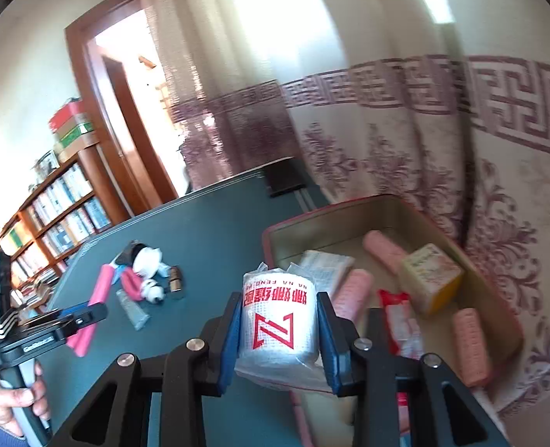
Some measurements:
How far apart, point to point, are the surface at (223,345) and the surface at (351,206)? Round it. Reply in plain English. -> roughly 10 in
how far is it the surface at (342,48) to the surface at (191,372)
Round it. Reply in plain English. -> I get 13 in.
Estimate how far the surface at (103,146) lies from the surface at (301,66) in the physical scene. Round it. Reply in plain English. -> 58 in or so.
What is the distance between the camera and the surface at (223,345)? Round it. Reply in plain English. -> Estimated at 3 in.
